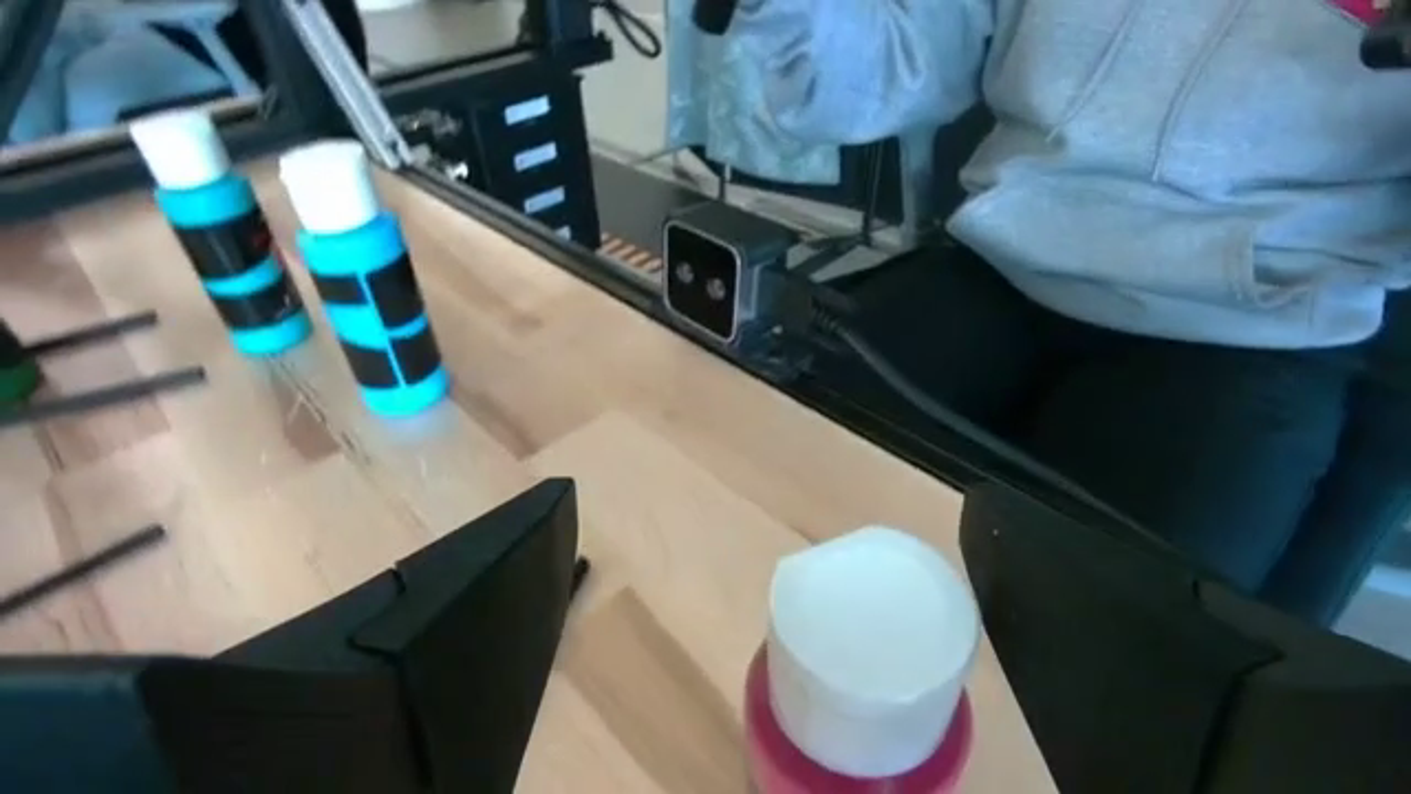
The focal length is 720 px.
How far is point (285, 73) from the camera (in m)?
0.519
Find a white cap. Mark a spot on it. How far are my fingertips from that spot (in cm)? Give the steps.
Where the fingertips would meet: at (776, 527), depth ≈ 11.0 cm
White cap: at (874, 618), depth ≈ 9.0 cm
Forward = object depth - fingertip depth = 9.0 - 11.0 = -2.0 cm
Right of the fingertips ≈ 1.1 cm
Down from the fingertips ≈ 0.8 cm
Distance = √(forward² + right² + down²) = √((-2.0)² + 1.1² + 0.8²) = 2.4 cm
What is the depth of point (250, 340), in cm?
31.3
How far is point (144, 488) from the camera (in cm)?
25.6
